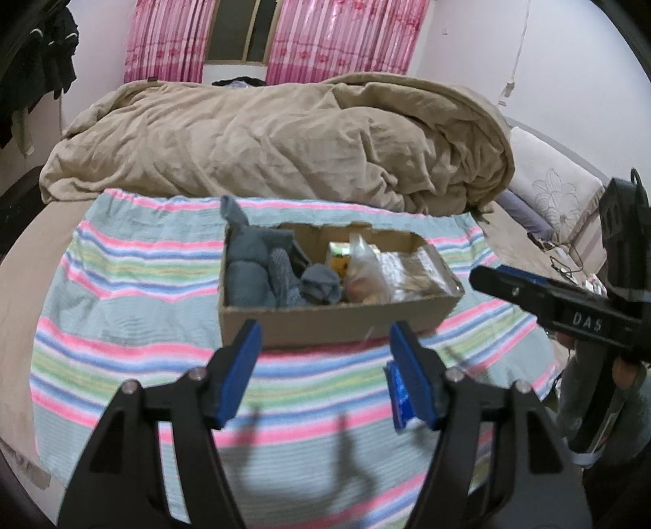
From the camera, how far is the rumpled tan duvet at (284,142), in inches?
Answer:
About 16.4 in.
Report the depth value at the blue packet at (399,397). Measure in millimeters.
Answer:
About 198 mm.
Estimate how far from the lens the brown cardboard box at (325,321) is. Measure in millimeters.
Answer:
About 207 mm.
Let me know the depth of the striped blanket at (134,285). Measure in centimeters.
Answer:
About 25.4 cm.
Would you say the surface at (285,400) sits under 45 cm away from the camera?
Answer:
Yes.
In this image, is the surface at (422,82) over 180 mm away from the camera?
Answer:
Yes.
